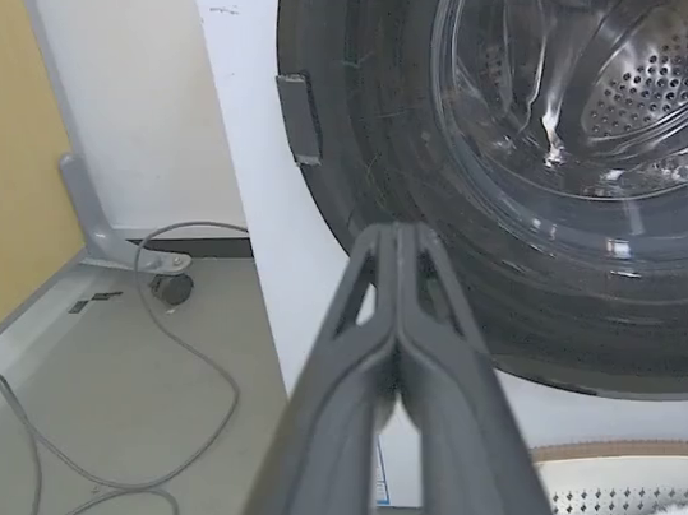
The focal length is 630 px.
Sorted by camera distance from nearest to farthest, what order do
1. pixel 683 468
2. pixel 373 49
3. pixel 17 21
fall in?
pixel 373 49, pixel 683 468, pixel 17 21

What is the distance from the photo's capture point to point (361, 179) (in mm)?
430

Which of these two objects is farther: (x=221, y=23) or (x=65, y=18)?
(x=65, y=18)

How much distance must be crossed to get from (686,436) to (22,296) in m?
0.954

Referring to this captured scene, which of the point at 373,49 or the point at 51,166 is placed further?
the point at 51,166

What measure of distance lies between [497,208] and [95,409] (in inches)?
27.48

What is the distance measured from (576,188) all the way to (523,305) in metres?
0.105

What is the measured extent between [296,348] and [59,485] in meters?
0.453

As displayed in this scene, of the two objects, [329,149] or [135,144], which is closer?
[329,149]

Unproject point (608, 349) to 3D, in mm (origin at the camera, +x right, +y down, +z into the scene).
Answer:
(194, 69, 452)

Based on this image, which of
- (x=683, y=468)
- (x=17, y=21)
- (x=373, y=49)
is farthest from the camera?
(x=17, y=21)

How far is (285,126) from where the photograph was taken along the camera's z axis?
447 mm

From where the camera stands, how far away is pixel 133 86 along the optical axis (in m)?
1.042

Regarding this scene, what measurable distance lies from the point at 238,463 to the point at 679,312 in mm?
559

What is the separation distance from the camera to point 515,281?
1.477 ft

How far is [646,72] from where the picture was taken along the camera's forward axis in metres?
0.424

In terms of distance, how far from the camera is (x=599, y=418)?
1.774 ft

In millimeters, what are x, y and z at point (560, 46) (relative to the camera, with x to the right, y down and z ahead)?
(152, -149, 419)

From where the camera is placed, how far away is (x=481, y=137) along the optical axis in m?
0.458

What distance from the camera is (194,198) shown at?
1149 millimetres

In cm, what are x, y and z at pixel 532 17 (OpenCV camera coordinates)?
(12.8, -16.5, 40.7)

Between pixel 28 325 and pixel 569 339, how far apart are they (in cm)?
91.2

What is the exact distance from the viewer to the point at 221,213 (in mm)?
1154
